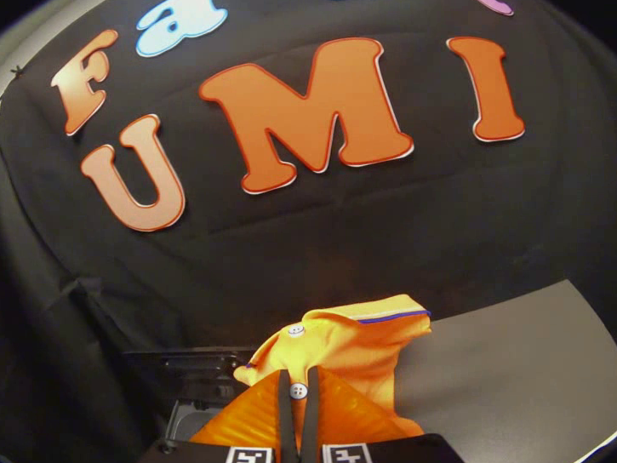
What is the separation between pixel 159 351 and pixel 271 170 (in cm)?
50.1

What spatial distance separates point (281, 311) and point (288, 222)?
0.354 metres

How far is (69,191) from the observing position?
66.8 centimetres

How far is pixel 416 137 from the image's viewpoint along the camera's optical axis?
0.563 meters

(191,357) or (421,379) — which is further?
(191,357)

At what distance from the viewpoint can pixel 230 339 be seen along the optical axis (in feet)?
3.111

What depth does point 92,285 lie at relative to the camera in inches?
29.44

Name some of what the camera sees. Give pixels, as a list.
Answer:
- orange shirt [356, 343]
- grey tabletop [512, 386]

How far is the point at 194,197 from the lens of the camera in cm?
66.0

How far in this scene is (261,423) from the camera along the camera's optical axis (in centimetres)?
7.9

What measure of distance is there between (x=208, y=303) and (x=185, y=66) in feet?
2.672

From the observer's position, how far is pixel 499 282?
2.478 ft

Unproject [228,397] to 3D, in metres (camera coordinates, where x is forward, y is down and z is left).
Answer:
(0.478, 0.402, 0.170)

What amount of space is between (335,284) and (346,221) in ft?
0.737

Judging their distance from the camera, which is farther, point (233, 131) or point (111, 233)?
point (111, 233)

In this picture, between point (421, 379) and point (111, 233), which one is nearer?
point (421, 379)

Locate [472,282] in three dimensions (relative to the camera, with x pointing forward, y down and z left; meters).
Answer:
(0.758, 0.171, -0.521)

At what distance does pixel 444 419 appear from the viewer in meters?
0.240
